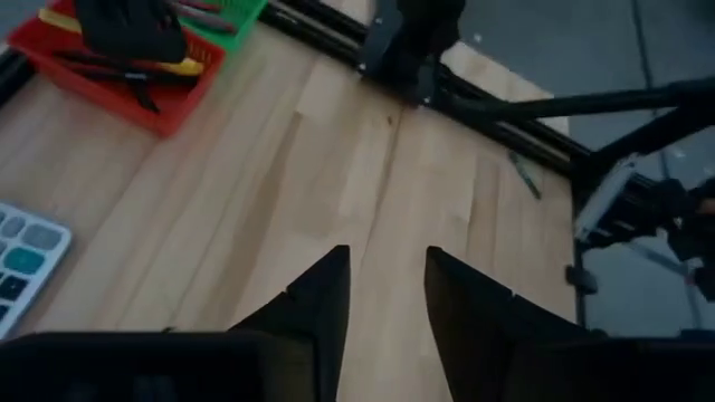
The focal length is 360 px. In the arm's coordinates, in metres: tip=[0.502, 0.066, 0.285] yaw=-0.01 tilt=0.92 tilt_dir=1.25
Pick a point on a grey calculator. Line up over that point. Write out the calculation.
Grey calculator: at (36, 240)
Spot straight below the gripper: (260, 362)
Error right in the picture ≈ -0.199 m
Error up in the picture ≈ 0.084 m
Picture right, in the arm's axes = (cos(yaw), sin(yaw)) = (cos(-0.01), sin(-0.01)) = (1.000, -0.010)
Picture up, in the arm's axes = (-sin(yaw), cos(yaw)) = (0.010, 1.000)
Move = error right × picture right + error up × picture up = -0.199 × (1.000, -0.010) + 0.084 × (0.010, 1.000) = (-0.198, 0.086) m
Target = tip + move = (0.502, 0.066) + (-0.198, 0.086) = (0.304, 0.152) m
Length of the move = √((-0.198)² + 0.086²) = 0.216 m
Lined up before the move (within 0.02 m)? 0.216 ≥ 0.02, so no
